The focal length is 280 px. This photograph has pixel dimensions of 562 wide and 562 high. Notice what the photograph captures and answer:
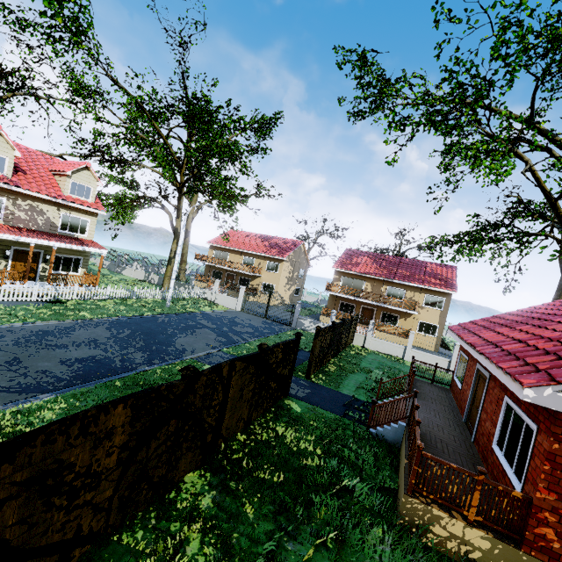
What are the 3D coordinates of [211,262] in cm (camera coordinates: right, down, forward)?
(-989, -267, 3981)

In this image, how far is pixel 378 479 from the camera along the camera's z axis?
7.38 meters

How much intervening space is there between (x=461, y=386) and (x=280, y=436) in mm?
8518

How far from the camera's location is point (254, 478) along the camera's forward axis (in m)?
6.45

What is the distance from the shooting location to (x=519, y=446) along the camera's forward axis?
605cm

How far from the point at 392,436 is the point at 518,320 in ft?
21.3

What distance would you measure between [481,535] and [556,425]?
2536 mm

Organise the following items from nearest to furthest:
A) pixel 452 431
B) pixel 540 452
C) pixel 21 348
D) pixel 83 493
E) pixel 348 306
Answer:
pixel 83 493
pixel 540 452
pixel 452 431
pixel 21 348
pixel 348 306

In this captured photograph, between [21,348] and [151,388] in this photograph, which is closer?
[151,388]

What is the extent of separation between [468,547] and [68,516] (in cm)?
698

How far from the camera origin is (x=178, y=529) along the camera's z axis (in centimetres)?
494

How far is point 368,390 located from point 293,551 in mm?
9509

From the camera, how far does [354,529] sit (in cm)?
540

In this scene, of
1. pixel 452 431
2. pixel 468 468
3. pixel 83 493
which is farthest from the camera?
pixel 452 431

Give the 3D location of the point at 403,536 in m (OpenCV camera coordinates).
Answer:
(2.51, 5.22, 5.75)

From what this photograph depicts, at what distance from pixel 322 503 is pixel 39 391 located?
8544 mm

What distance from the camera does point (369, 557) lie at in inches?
203

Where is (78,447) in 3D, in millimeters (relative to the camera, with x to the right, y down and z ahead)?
(-2705, 2224, 3756)

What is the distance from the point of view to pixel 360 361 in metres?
18.8

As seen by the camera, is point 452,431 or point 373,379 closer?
point 452,431

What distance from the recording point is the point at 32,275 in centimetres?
1928

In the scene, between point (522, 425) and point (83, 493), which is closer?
point (83, 493)

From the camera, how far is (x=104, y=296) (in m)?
20.5
